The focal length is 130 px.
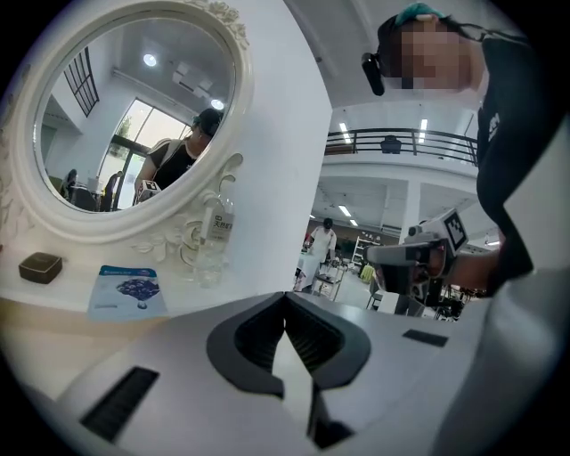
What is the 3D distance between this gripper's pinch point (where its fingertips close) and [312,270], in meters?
2.449

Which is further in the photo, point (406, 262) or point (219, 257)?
point (219, 257)

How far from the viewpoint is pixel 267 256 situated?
57.9cm

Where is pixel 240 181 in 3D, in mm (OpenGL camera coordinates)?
(-138, 144, -399)

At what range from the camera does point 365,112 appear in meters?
3.092

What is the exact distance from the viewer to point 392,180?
2054 mm

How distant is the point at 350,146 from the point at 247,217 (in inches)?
132.12

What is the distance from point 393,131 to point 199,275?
416.0 cm

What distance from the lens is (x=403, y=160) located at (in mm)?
1861

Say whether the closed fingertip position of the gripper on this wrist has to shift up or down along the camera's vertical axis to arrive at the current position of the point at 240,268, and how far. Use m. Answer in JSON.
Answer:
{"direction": "down", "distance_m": 0.097}

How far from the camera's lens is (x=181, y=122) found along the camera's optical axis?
0.224m

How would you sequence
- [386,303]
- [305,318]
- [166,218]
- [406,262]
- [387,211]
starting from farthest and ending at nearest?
[387,211] → [386,303] → [166,218] → [406,262] → [305,318]

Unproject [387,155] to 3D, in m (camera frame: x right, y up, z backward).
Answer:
(1.984, 1.378, -2.037)

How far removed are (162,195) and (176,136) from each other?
150 millimetres

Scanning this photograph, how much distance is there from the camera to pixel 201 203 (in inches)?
10.96

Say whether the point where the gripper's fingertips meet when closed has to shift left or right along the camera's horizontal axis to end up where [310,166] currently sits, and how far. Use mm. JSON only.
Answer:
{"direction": "right", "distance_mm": 141}

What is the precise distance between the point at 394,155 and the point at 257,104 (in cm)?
286.4

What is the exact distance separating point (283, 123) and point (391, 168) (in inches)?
102.49

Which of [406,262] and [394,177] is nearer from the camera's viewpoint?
[406,262]

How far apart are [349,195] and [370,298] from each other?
2823 mm

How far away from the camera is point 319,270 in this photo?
2608 mm

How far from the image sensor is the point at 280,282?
70.8 centimetres

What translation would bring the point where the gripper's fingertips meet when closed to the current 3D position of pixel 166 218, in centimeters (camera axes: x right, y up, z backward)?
(-24.5, 7.1, -11.1)

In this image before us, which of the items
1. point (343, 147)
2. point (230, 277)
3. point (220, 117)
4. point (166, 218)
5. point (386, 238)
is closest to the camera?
point (166, 218)

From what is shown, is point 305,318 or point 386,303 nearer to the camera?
point 305,318

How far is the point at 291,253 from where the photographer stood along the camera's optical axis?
748 millimetres

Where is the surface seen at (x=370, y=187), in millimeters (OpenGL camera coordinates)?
(1997, 927, -2777)
